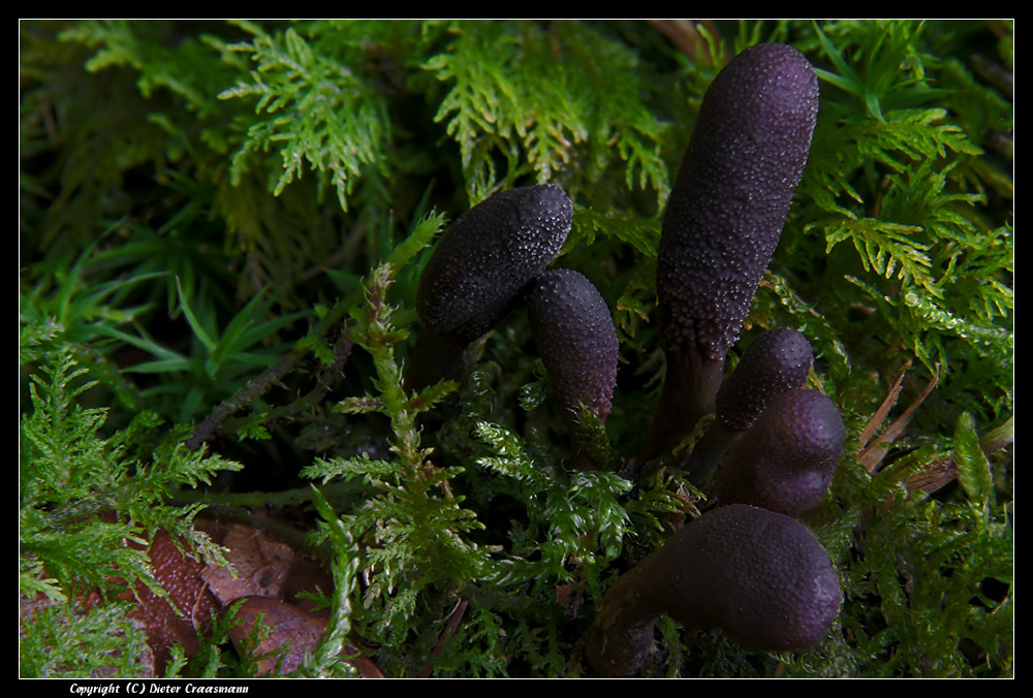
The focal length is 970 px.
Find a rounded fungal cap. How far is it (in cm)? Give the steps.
Position in the image: (734, 195)
Edge pixels: (685, 344), (781, 46)
Apparent span = √((781 − 685)² + (344 − 46)²) = 313 px
Physical span ≈ 2.0 cm
Distance = focal length × physical span ÷ apparent span = 970 × 2.0 ÷ 313 = 6.2 cm
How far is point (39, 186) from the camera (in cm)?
9.0
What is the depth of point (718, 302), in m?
0.06
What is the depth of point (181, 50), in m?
0.09
